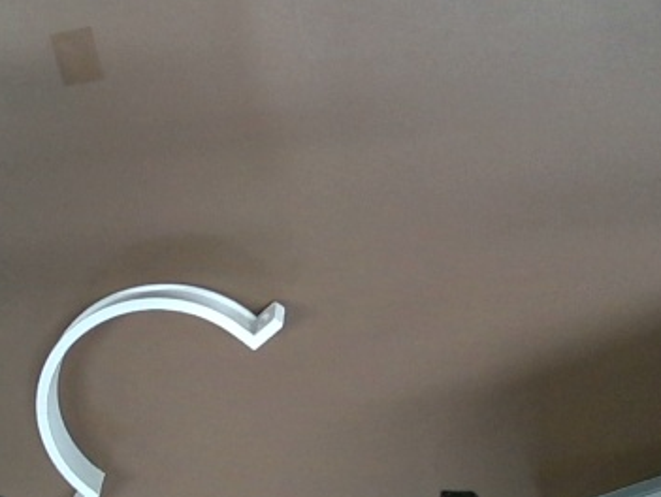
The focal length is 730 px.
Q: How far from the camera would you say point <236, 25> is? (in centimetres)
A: 39.8 centimetres
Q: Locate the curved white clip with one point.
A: <49, 375>
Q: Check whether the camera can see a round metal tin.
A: No
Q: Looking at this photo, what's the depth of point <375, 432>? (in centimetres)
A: 49.2 centimetres
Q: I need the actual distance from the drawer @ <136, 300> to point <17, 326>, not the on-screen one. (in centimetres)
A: Not visible
